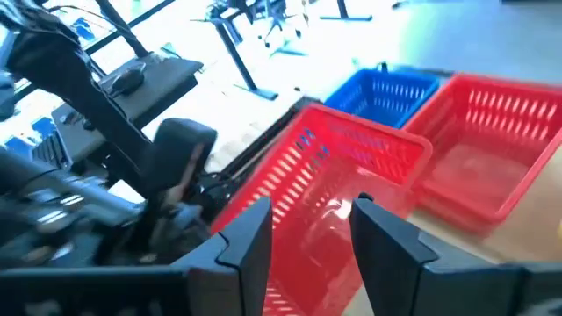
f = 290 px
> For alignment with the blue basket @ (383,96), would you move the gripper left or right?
Right
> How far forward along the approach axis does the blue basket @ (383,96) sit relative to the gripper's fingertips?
336mm
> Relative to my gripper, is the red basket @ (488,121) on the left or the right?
Right
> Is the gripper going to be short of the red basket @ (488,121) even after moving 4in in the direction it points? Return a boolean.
True
